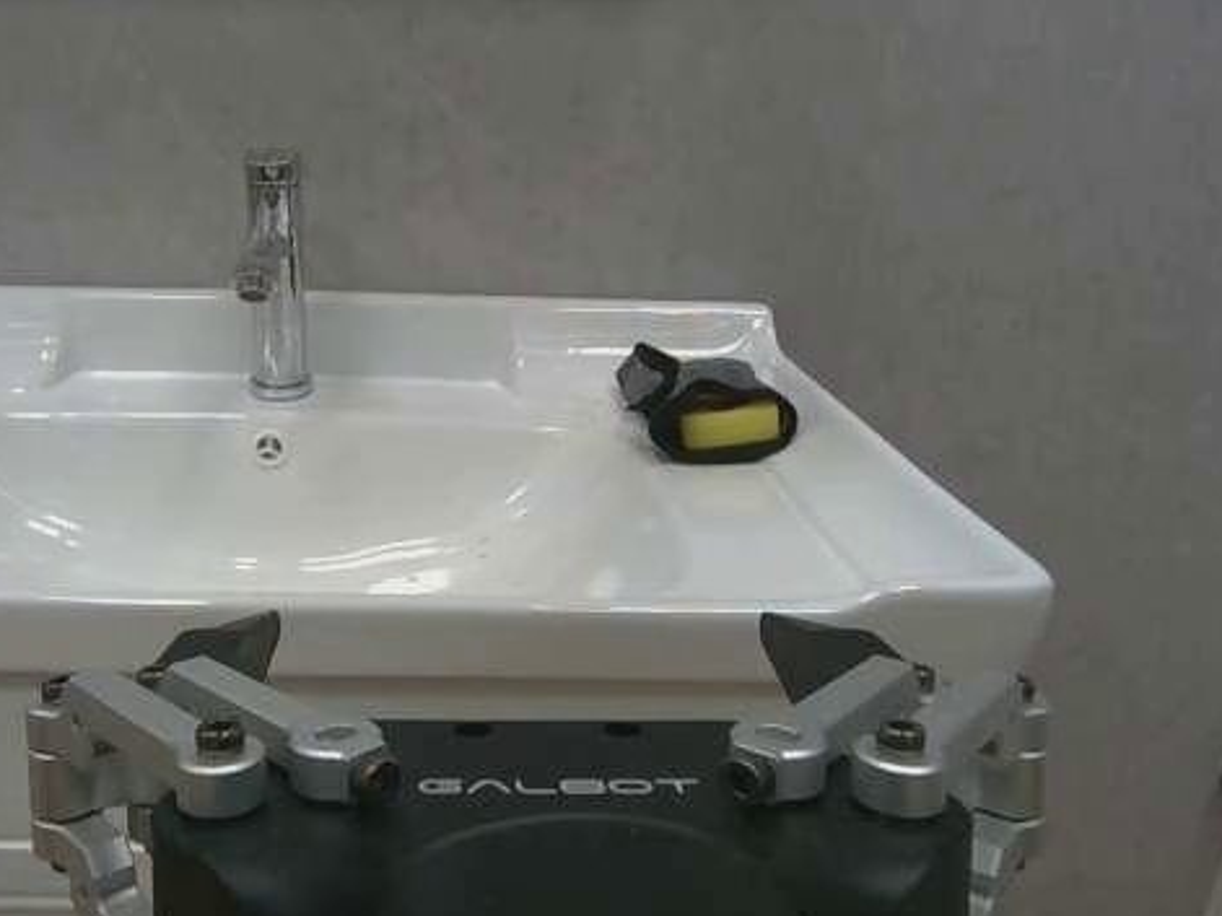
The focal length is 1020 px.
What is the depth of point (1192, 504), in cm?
93.4
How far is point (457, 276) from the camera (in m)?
0.86
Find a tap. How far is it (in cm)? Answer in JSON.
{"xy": [252, 281], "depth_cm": 67.2}
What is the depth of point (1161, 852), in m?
1.05
